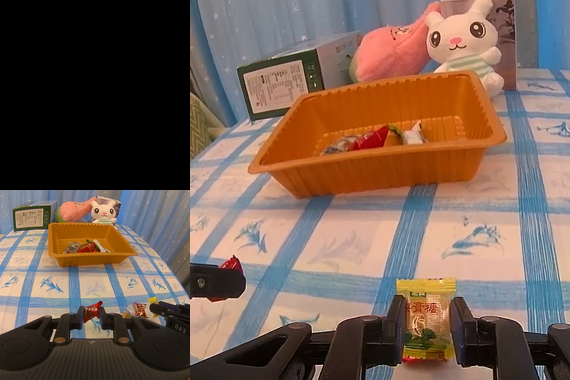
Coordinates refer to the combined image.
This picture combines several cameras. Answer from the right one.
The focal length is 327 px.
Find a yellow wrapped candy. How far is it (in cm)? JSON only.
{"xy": [428, 320], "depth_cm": 13.4}
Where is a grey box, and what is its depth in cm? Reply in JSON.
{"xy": [505, 38], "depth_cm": 50.4}
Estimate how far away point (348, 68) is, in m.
0.638
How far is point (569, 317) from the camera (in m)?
0.214
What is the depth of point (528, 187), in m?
0.334
